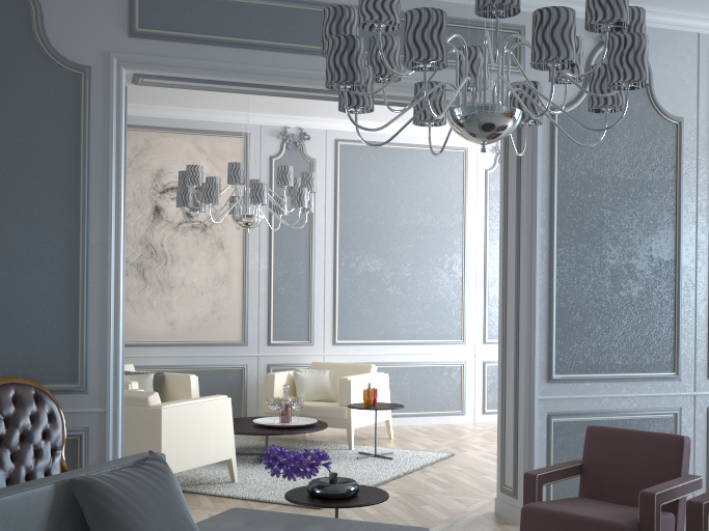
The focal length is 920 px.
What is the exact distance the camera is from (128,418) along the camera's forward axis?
5.26m

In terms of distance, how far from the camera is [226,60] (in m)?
4.31

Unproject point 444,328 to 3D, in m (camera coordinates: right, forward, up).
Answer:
(0.84, 8.51, -0.58)

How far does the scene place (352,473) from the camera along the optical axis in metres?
6.01

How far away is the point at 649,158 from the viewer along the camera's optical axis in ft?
16.3

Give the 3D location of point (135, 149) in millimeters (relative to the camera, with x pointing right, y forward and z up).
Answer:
(-1817, 7748, 959)

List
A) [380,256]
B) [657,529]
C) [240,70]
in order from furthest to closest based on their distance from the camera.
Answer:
[380,256] → [240,70] → [657,529]

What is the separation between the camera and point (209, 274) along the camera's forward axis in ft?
25.9

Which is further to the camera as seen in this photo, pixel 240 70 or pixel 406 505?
pixel 406 505

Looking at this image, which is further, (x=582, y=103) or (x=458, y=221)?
(x=458, y=221)

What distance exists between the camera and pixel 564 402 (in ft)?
15.7

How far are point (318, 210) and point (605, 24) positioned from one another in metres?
5.78

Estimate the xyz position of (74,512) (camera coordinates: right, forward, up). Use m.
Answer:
(-0.77, 2.53, -0.68)

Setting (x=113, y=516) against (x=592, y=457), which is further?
(x=592, y=457)

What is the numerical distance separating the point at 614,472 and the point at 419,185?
4942mm

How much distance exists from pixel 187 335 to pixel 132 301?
1.76 ft

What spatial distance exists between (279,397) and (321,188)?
1.95 m

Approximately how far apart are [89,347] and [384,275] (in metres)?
4.51

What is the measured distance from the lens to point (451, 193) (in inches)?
337

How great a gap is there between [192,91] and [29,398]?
12.7ft

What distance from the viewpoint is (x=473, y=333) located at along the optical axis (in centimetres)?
860

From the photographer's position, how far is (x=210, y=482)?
5704 mm

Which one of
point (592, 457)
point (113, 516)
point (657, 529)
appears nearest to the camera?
point (113, 516)
